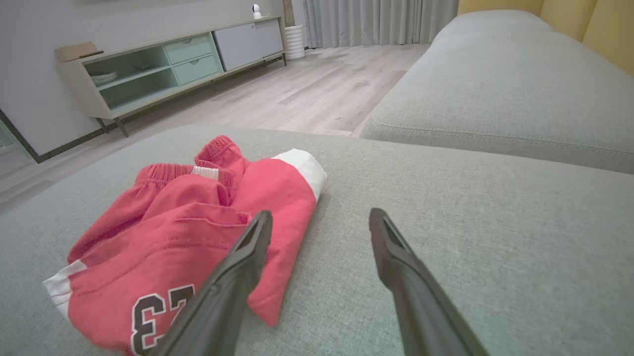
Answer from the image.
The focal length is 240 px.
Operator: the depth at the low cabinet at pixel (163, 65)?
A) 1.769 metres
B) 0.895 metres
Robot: A
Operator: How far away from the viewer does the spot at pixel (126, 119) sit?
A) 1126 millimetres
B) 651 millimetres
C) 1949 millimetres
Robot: C
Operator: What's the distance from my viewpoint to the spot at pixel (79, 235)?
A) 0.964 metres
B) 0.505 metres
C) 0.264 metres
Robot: C
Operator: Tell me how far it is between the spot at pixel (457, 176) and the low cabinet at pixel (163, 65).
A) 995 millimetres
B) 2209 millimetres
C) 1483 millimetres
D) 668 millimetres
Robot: B
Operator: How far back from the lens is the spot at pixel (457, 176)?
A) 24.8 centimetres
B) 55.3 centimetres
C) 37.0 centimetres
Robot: A
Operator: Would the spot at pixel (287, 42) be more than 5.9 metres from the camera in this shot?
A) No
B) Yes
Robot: A
